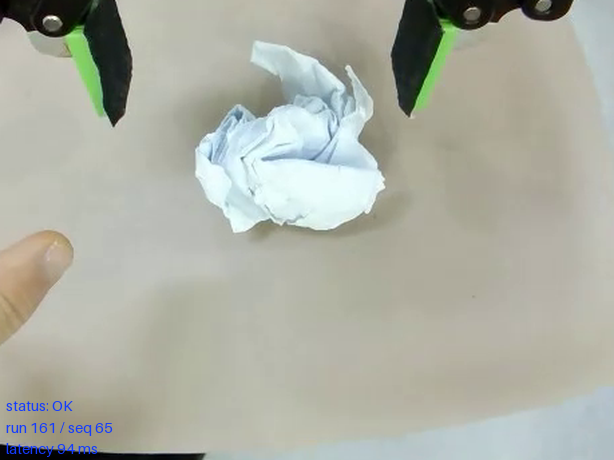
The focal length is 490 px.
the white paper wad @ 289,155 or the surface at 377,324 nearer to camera the white paper wad @ 289,155
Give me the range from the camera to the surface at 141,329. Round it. 7 inches
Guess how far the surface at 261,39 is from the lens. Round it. 7 inches
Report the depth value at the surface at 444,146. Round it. 7 inches
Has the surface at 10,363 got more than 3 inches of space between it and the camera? yep
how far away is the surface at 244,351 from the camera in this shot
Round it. 7 inches
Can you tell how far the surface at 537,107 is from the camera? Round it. 7 inches
